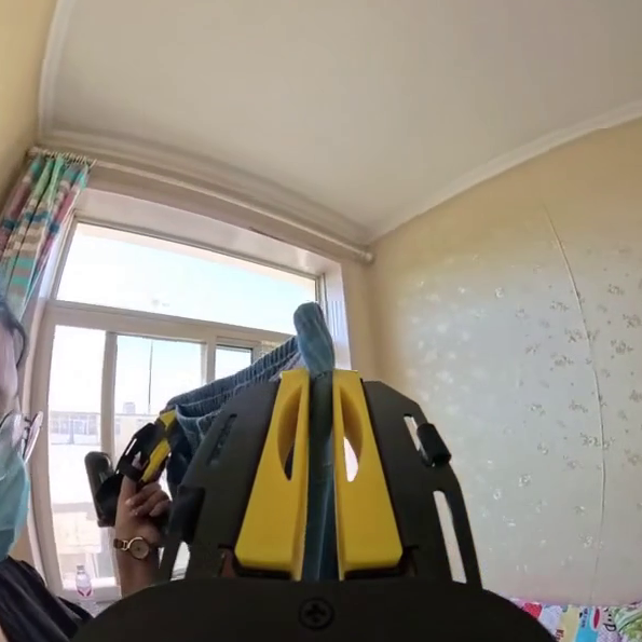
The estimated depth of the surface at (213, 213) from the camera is 1.8 m.
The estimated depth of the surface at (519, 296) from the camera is 1.6 m.
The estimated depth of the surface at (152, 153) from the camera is 1.6 m.
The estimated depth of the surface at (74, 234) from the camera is 1.5 m.
